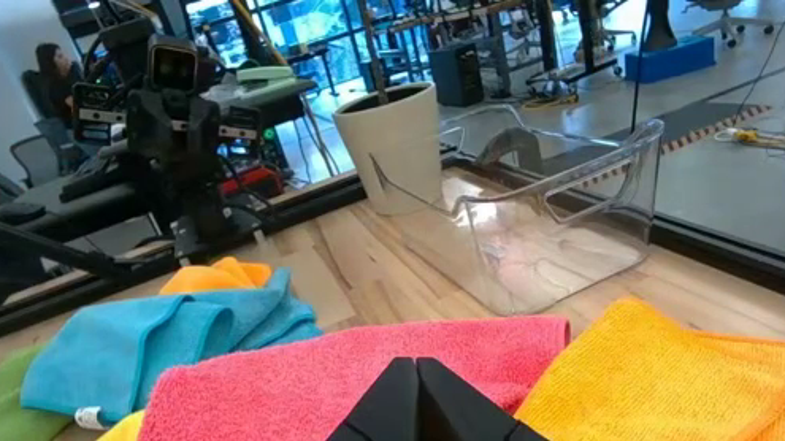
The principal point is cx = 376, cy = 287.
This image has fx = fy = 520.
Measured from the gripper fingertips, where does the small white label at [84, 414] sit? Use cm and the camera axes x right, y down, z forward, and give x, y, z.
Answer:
(-23.6, 8.1, 28.9)
